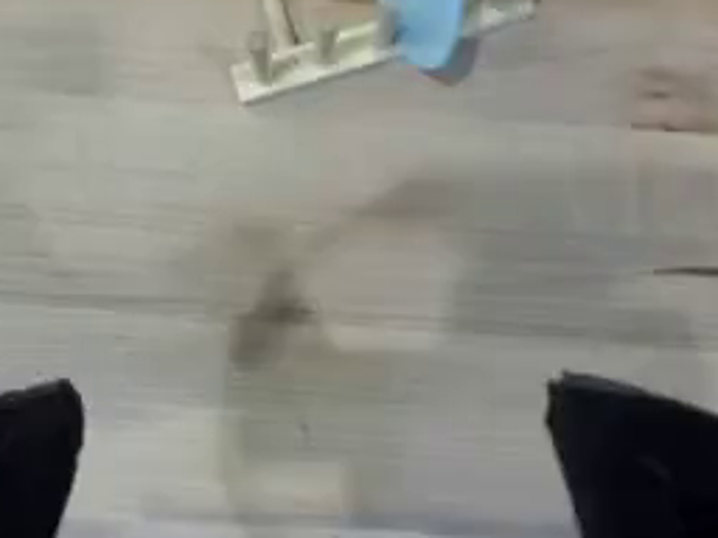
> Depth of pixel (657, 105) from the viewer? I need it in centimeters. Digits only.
44.5
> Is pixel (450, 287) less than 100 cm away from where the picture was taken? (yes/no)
yes
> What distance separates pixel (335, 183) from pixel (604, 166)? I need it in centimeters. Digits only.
11.4
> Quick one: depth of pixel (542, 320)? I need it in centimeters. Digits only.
44.3
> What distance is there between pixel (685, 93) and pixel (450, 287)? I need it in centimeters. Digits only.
12.8
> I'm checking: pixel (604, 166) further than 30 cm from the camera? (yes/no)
yes
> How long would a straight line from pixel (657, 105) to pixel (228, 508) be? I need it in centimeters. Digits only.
25.2
